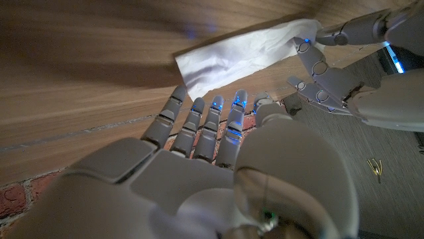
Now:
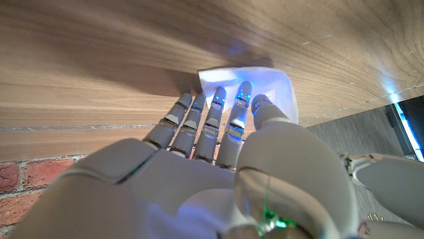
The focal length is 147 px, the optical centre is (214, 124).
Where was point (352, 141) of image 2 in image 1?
hidden
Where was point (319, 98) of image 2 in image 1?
hidden
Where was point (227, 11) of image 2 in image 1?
out of view
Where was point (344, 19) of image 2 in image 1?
out of view
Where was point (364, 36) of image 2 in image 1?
out of view
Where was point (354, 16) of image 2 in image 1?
out of view
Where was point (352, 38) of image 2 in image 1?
out of view
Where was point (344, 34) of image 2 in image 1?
out of view
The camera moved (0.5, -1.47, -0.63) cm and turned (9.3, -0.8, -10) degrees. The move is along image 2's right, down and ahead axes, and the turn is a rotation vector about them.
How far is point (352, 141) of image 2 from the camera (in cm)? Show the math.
Match in image 1: hidden, so can't triangulate
Depth ≈ 146.3 cm
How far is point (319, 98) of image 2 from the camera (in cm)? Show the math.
Match in image 1: hidden, so can't triangulate
Depth ≈ 23.6 cm
